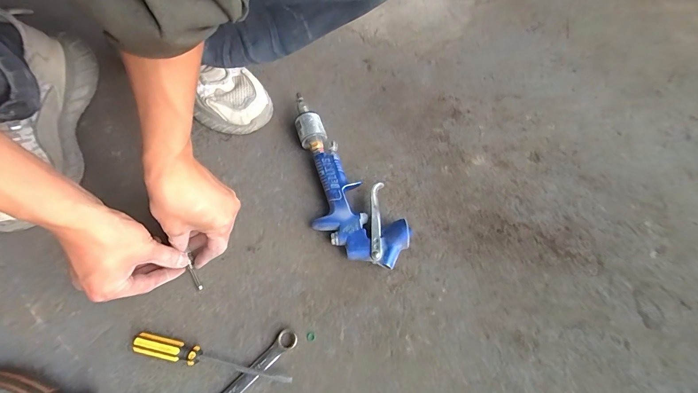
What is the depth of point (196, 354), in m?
0.33
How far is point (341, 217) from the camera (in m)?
0.41
